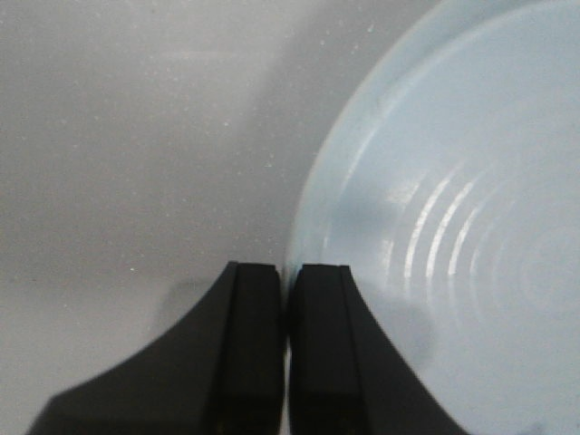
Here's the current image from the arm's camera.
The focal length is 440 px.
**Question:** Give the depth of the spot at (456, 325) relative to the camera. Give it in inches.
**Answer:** 5.5 inches

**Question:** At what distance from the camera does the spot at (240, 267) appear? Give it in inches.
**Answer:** 4.3 inches

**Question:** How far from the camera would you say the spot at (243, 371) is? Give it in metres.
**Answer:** 0.075 metres

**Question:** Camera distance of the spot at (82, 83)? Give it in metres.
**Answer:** 0.117 metres

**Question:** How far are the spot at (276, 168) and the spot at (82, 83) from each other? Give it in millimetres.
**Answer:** 56 millimetres

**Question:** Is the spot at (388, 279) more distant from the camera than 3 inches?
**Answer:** yes

